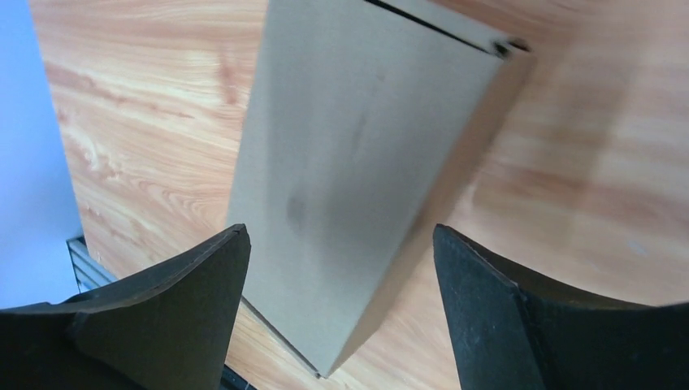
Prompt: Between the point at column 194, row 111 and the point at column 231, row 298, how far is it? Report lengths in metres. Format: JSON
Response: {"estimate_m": 0.187}

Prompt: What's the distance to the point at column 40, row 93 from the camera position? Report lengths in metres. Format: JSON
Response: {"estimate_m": 0.424}

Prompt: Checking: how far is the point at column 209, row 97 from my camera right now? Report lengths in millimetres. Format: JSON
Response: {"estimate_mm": 250}

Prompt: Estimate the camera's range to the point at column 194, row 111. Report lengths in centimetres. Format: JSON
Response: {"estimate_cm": 26.4}

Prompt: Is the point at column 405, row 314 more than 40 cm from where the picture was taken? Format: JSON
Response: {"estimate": false}

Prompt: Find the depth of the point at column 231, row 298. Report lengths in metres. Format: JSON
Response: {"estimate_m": 0.124}

